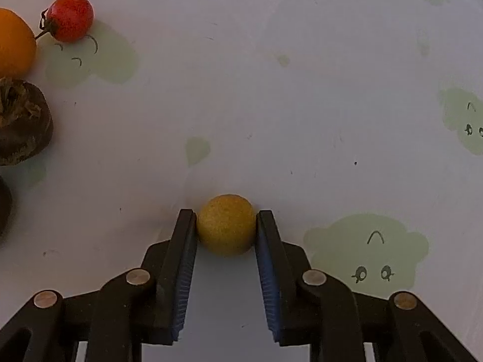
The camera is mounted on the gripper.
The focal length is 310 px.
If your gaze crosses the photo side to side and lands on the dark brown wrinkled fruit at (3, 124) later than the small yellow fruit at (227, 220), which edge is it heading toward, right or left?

Left

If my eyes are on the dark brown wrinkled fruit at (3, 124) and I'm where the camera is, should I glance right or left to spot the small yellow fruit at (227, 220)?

Right

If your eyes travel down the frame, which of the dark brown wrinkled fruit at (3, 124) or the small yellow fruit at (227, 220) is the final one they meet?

The small yellow fruit

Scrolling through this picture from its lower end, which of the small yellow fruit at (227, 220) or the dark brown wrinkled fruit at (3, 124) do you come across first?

The small yellow fruit

